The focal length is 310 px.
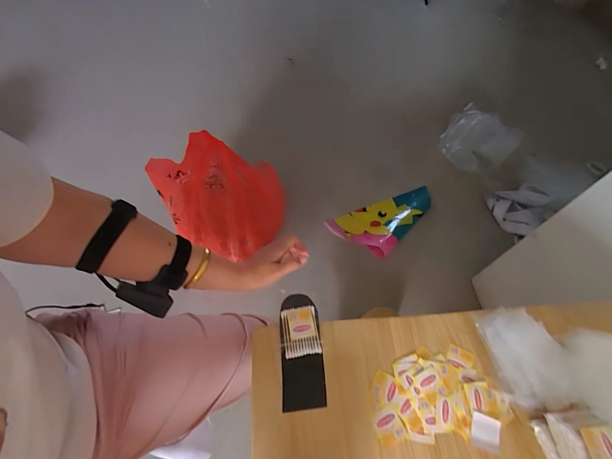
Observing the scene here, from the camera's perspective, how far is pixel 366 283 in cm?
109.0

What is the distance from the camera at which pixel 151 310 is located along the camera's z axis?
16.46 inches

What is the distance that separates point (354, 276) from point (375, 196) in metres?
0.917

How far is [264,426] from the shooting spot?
0.416 meters

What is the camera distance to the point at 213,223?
3.175 ft

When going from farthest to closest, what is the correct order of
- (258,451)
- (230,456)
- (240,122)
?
(240,122) > (230,456) > (258,451)

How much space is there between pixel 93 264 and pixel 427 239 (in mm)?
1081

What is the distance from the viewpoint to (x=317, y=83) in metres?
1.546

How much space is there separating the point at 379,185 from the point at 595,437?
5.162 ft

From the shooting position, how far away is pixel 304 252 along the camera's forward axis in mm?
522

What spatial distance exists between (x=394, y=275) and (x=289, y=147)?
1.021 metres

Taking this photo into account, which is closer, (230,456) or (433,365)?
(433,365)

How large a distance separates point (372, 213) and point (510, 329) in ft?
2.628

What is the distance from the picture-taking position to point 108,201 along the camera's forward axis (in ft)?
1.163

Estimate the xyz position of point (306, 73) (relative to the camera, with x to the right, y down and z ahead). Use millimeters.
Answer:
(3, -767, 1526)

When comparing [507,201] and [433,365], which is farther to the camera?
[507,201]

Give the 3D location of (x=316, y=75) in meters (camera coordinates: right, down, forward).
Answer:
(0.051, -0.764, 1.536)

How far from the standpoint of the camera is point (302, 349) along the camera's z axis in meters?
0.475

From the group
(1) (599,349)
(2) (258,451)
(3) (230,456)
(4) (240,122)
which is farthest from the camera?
(4) (240,122)

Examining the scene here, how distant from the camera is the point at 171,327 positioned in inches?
19.12

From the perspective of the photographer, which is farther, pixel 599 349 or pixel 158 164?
pixel 158 164

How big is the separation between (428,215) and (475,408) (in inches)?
35.67

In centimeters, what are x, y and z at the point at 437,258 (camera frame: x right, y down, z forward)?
(47.6, 10.5, 112.2)
